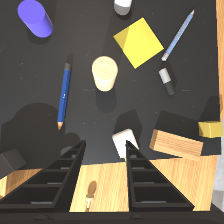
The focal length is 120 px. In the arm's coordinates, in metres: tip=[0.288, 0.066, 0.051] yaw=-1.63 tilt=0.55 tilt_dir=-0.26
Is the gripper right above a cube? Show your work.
Cube: pixel (3, 165)
Going straight down, the gripper lands at: (104, 128)
Error right in the image ≈ -0.142 m
Error up in the image ≈ -0.049 m
Image right, in the arm's axes = (cos(yaw), sin(yaw)) = (cos(-1.63), sin(-1.63)) = (-0.059, -0.998)
Image up, in the arm's axes = (-sin(yaw), cos(yaw)) = (0.998, -0.059)
Move = error right × image right + error up × image up = -0.142 × (-0.059, -0.998) + (-0.049) × (0.998, -0.059) = (-0.041, 0.145) m
New position = tip + move = (0.288, 0.066) + (-0.041, 0.145) = (0.247, 0.211) m
Distance to move = √((-0.041)² + 0.145²) = 0.151 m
Lined up (within 0.02 m)? 0.151 ≥ 0.02, so no
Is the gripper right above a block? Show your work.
Block: pixel (175, 145)
Going straight down, the gripper lands at: (104, 128)
Error right in the image ≈ 0.129 m
Error up in the image ≈ -0.030 m
Image right, in the arm's axes = (cos(yaw), sin(yaw)) = (cos(-1.63), sin(-1.63)) = (-0.059, -0.998)
Image up, in the arm's axes = (-sin(yaw), cos(yaw)) = (0.998, -0.059)
Move = error right × image right + error up × image up = 0.129 × (-0.059, -0.998) + (-0.030) × (0.998, -0.059) = (-0.038, -0.127) m
New position = tip + move = (0.288, 0.066) + (-0.038, -0.127) = (0.250, -0.061) m
Distance to move = √((-0.038)² + (-0.127)²) = 0.133 m
Lined up (within 0.02 m)? 0.133 ≥ 0.02, so no
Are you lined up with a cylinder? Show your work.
Cylinder: pixel (104, 72)
Going straight down, the gripper lands at: (104, 128)
Error right in the image ≈ -0.002 m
Error up in the image ≈ 0.080 m
Image right, in the arm's axes = (cos(yaw), sin(yaw)) = (cos(-1.63), sin(-1.63)) = (-0.059, -0.998)
Image up, in the arm's axes = (-sin(yaw), cos(yaw)) = (0.998, -0.059)
Move = error right × image right + error up × image up = -0.002 × (-0.059, -0.998) + 0.080 × (0.998, -0.059) = (0.080, -0.003) m
New position = tip + move = (0.288, 0.066) + (0.080, -0.003) = (0.368, 0.063) m
Distance to move = √(0.080² + (-0.003)²) = 0.080 m
Lined up (within 0.02 m)? 0.080 ≥ 0.02, so no
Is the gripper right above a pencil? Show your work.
Pencil: pixel (63, 95)
Going straight down, the gripper lands at: (104, 128)
Error right in the image ≈ -0.070 m
Error up in the image ≈ 0.058 m
Image right, in the arm's axes = (cos(yaw), sin(yaw)) = (cos(-1.63), sin(-1.63)) = (-0.059, -0.998)
Image up, in the arm's axes = (-sin(yaw), cos(yaw)) = (0.998, -0.059)
Move = error right × image right + error up × image up = -0.070 × (-0.059, -0.998) + 0.058 × (0.998, -0.059) = (0.062, 0.066) m
New position = tip + move = (0.288, 0.066) + (0.062, 0.066) = (0.350, 0.132) m
Distance to move = √(0.062² + 0.066²) = 0.091 m
Lined up (within 0.02 m)? 0.091 ≥ 0.02, so no
